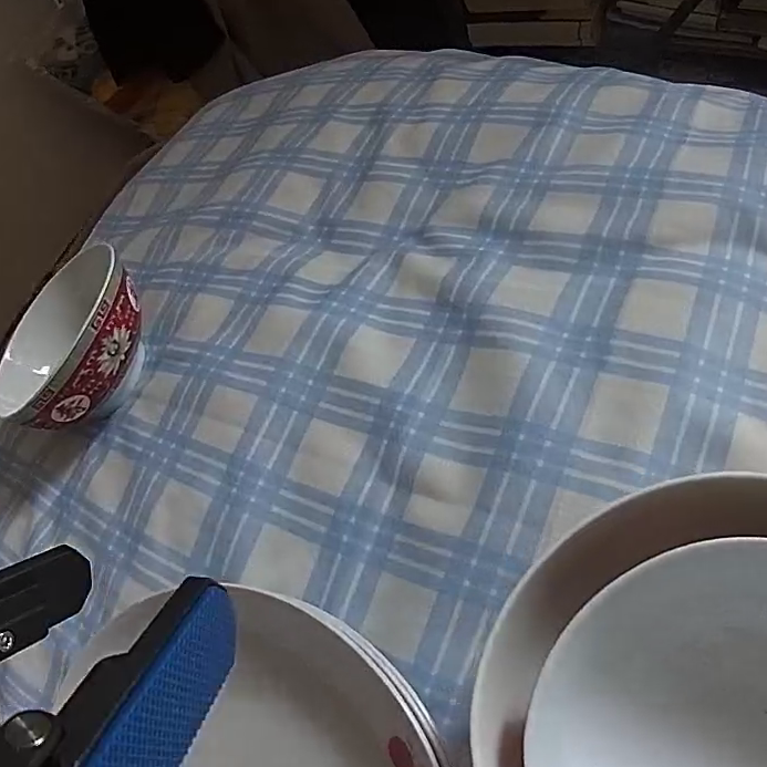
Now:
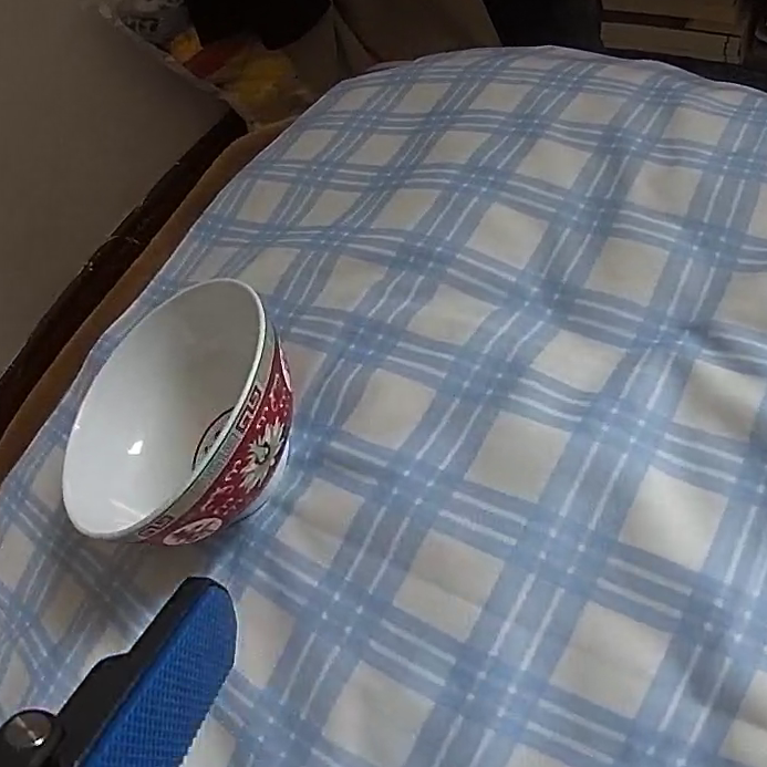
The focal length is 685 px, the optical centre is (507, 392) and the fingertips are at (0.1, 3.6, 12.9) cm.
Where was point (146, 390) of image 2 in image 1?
[52, 330]
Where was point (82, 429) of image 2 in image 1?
[7, 365]
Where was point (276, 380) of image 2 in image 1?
[121, 299]
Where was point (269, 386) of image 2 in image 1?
[115, 302]
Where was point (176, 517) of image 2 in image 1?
[54, 393]
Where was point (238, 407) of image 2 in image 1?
[91, 316]
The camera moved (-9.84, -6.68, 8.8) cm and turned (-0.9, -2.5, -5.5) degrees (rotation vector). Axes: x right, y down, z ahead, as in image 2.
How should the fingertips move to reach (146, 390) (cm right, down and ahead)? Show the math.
In image 1: (52, 330)
Lens distortion: too large to triangulate
Depth: about 27.4 cm
Right of the camera: about -16.0 cm
Down from the camera: about -0.1 cm
From the fingertips = (right, down, depth) - fingertips = (-16.0, -0.1, 27.4) - (0.1, 3.6, 12.9) = (-16.1, -3.7, 14.5) cm
Between the fingers? no
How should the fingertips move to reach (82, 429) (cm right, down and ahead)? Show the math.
In image 1: (7, 365)
Lens distortion: too large to triangulate
Depth: about 25.5 cm
Right of the camera: about -18.4 cm
Down from the camera: about 1.6 cm
From the fingertips = (right, down, depth) - fingertips = (-18.4, 1.6, 25.5) - (0.1, 3.6, 12.9) = (-18.5, -2.0, 12.6) cm
Between the fingers? no
